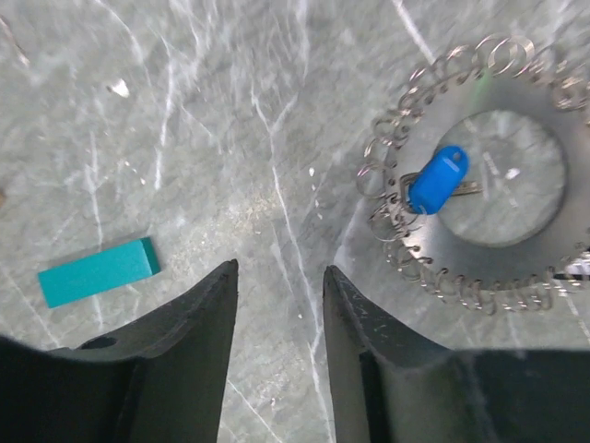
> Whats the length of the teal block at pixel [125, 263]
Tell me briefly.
Around 3.1 in, longest side.
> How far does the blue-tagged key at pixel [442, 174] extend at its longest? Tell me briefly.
About 2.0 in.
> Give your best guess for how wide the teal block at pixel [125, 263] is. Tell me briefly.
0.9 in or so.
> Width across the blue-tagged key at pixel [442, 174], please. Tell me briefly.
Best guess: 0.9 in.
